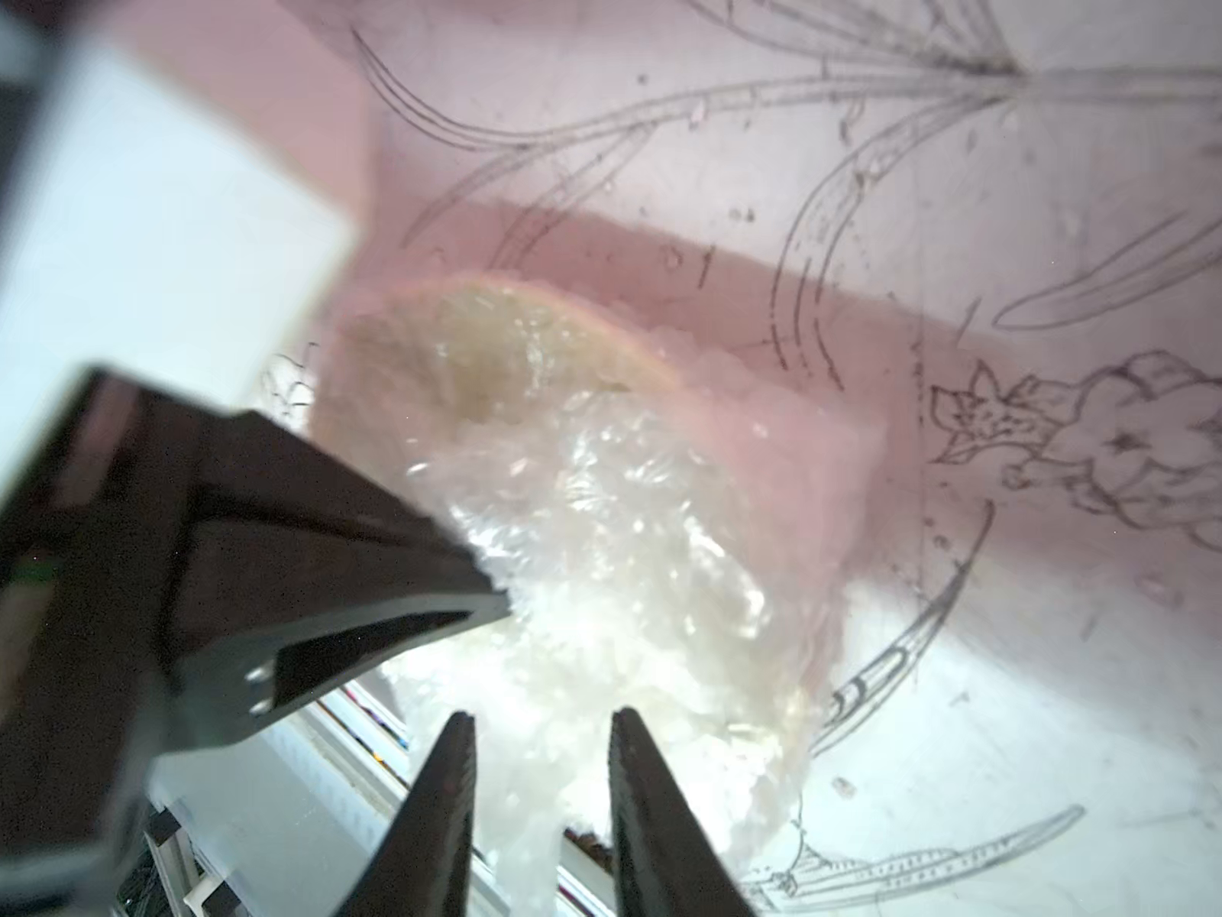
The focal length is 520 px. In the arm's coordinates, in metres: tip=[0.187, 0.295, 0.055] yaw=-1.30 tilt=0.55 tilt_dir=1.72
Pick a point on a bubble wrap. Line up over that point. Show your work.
Bubble wrap: at (662, 523)
Going straight down, the gripper lands at: (617, 632)
Offset right in the image ≈ 0.006 m
Offset up in the image ≈ 0.026 m
Image right, in the arm's axes = (cos(yaw), sin(yaw)) = (cos(-1.30), sin(-1.30)) = (0.267, -0.964)
Image up, in the arm's axes = (-sin(yaw), cos(yaw)) = (0.964, 0.267)
Move = offset right × image right + offset up × image up = 0.006 × (0.267, -0.964) + 0.026 × (0.964, 0.267) = (0.027, 0.001) m
New position = tip + move = (0.187, 0.295) + (0.027, 0.001) = (0.214, 0.296) m
Length of the move = √(0.027² + 0.001²) = 0.027 m
Lined up before moving (within 0.02 m)? 0.027 ≥ 0.02, so no
